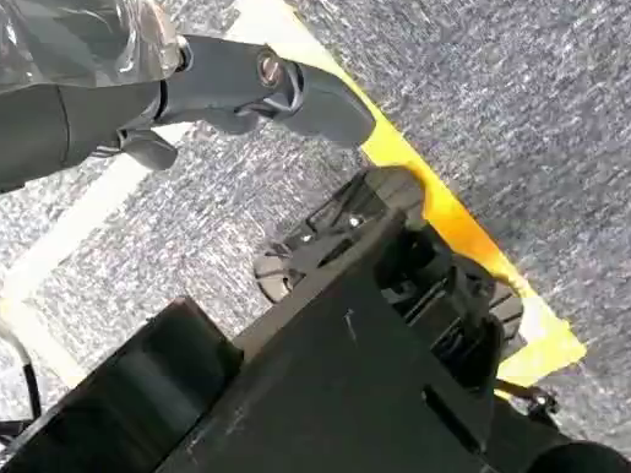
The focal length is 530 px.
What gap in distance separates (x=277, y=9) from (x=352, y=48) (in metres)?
0.04

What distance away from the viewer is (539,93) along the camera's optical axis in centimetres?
23.9

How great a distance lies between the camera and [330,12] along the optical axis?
0.24 meters

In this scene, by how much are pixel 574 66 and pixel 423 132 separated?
0.207 feet

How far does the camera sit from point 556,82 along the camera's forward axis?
0.24 metres

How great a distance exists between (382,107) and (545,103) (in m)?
0.07

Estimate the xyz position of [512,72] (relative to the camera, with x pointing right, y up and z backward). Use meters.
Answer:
(0.081, 0.068, -0.238)

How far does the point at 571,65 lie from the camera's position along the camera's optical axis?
0.769 feet

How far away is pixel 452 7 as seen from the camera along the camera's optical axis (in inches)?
9.17

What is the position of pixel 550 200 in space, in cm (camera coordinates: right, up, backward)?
(10.4, 1.6, -25.2)

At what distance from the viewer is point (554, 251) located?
0.26m

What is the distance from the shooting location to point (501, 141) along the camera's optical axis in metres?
0.25

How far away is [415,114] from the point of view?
248 mm

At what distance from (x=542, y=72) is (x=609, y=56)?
25 millimetres

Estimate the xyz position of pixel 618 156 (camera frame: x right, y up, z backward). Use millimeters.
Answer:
(127, 33, -243)

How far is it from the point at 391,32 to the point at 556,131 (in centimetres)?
8.3

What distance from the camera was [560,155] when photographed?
0.805ft
